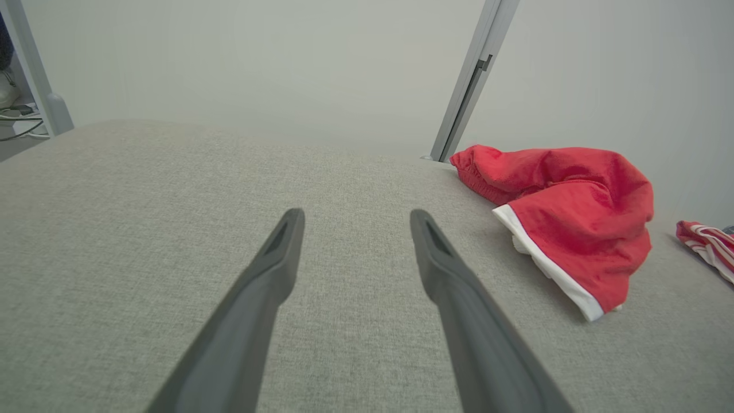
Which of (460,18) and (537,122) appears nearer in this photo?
(460,18)

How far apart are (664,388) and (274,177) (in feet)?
1.252

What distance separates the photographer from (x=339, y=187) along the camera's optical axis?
0.318 metres

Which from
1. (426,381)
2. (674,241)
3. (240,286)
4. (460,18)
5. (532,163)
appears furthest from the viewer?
(460,18)

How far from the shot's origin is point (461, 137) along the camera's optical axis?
28.21 inches

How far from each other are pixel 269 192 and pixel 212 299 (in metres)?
0.125

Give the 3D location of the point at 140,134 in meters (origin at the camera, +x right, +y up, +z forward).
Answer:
(-0.294, 0.085, 0.358)

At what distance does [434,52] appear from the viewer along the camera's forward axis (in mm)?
594

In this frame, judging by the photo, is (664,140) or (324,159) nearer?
(324,159)

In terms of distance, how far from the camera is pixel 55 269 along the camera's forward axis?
0.182 metres

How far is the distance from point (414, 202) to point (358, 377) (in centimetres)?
19.3

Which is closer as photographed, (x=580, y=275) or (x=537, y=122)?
(x=580, y=275)

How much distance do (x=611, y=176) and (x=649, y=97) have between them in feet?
2.089

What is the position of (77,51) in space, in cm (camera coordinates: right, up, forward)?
(-65.5, 33.8, 59.5)

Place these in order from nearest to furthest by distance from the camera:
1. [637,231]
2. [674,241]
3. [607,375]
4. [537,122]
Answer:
[607,375]
[637,231]
[674,241]
[537,122]

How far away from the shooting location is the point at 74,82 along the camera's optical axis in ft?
2.088

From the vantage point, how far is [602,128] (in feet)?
2.245

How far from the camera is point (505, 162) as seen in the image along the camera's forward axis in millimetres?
338

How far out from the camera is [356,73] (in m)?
0.621

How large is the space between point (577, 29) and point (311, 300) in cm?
74.2

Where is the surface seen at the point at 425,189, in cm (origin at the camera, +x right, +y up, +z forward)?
(7.4, 1.3, 34.8)

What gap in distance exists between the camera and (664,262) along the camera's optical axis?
31.6 cm

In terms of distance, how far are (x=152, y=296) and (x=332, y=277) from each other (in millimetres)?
121
